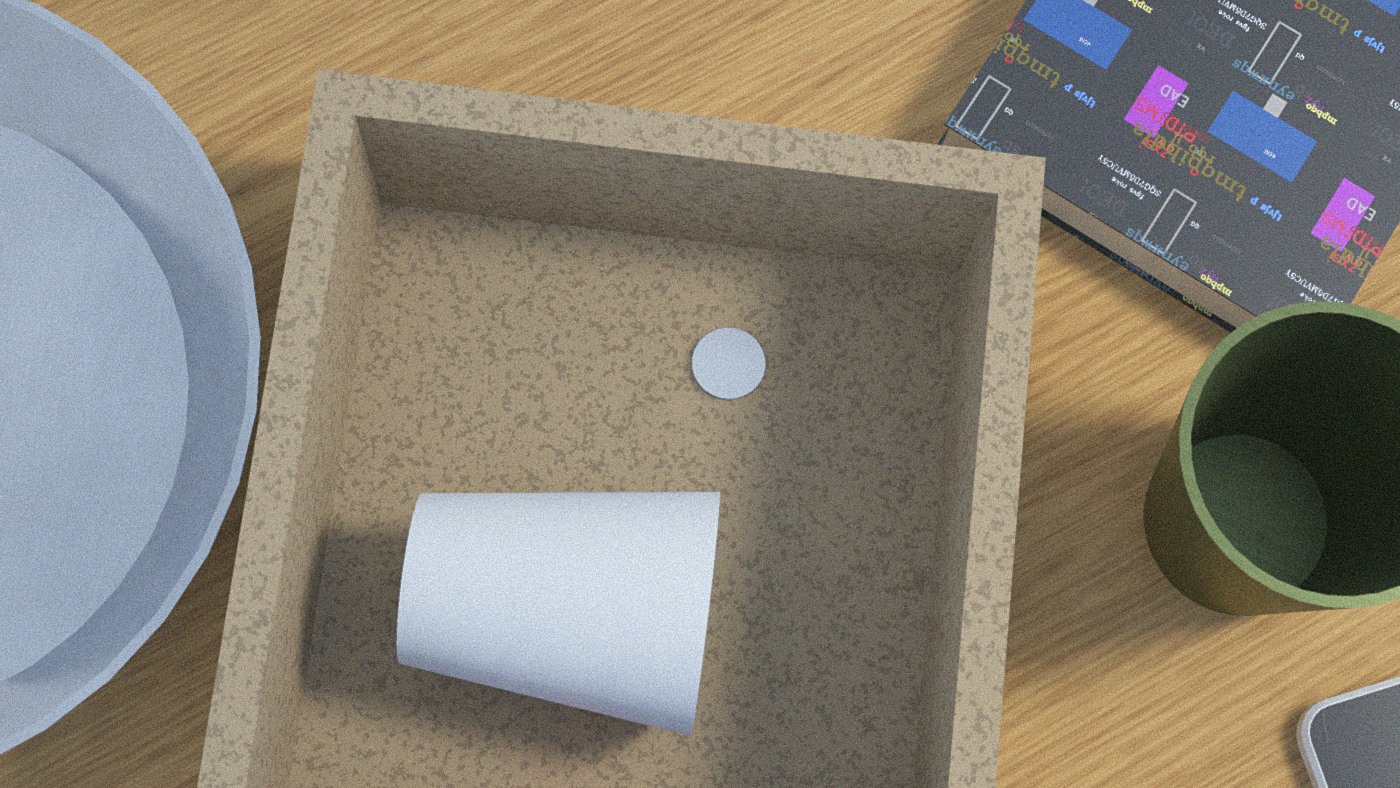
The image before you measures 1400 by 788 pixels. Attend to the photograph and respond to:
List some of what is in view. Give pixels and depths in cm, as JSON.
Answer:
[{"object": "cup", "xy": [1286, 467], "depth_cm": 67.0}]

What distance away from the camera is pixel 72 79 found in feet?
2.15

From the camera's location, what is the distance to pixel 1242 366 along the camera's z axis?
24.18 inches

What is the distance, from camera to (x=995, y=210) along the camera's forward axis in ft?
2.02

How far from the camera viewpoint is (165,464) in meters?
0.66

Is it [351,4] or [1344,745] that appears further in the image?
[351,4]

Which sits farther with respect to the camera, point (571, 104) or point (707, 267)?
point (707, 267)

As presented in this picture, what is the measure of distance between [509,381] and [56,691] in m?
0.16

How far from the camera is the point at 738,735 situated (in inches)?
25.38

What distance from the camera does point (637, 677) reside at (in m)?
0.59

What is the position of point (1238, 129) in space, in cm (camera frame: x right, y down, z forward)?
(16.2, -7.9, 67.6)

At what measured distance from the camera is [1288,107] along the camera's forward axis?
2.227 ft

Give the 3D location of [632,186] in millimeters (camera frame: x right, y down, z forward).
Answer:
(-19, -59, 640)

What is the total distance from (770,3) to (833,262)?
0.288 feet

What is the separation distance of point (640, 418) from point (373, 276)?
0.09 metres

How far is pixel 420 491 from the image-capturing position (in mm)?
658

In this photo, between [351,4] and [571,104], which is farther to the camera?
[351,4]

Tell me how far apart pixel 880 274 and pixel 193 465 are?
0.21m
